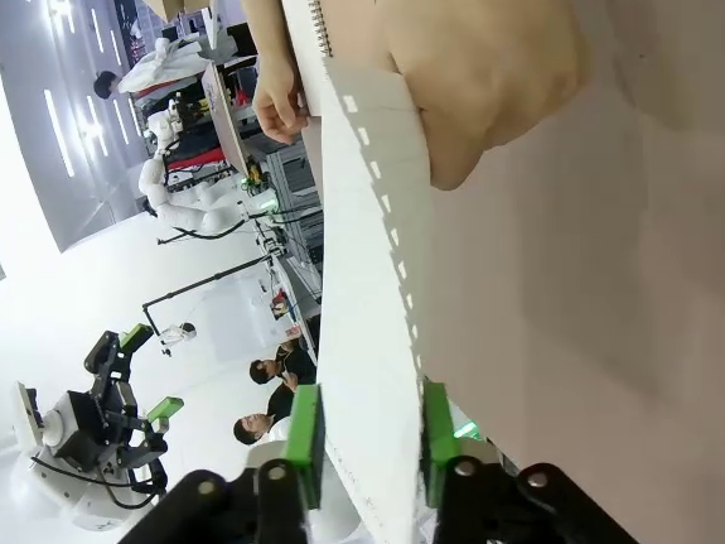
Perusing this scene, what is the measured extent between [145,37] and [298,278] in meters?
3.897

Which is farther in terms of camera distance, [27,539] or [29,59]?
[29,59]

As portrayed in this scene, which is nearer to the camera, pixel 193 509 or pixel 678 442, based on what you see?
pixel 193 509

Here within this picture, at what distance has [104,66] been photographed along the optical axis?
163.29 inches

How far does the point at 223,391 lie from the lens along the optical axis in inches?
142.09

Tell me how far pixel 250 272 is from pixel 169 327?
133.5cm

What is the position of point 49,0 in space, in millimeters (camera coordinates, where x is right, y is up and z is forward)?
(-3595, 3120, 3672)

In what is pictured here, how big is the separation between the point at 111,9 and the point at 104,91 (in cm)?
150.5

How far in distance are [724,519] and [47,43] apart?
571.3 centimetres

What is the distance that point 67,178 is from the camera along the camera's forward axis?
12.184ft

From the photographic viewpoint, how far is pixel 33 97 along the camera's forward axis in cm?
329.8

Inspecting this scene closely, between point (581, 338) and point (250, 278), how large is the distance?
7.819ft

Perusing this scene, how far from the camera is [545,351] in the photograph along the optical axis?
12.21 inches

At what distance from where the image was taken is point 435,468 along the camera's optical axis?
0.106m

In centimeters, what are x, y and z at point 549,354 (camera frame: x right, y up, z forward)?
(13.4, -5.8, 30.7)

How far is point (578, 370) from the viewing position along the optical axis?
0.279 m

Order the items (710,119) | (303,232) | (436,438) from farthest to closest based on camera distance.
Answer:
(303,232) → (710,119) → (436,438)

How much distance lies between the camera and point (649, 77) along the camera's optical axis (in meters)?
0.154

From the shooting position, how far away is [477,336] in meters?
0.412

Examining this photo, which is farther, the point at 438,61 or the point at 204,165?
the point at 204,165

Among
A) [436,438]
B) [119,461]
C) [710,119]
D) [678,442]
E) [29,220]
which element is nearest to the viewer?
[436,438]

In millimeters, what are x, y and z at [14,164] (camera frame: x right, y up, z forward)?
(-2875, 904, 2932)

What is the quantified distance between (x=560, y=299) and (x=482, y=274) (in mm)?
92
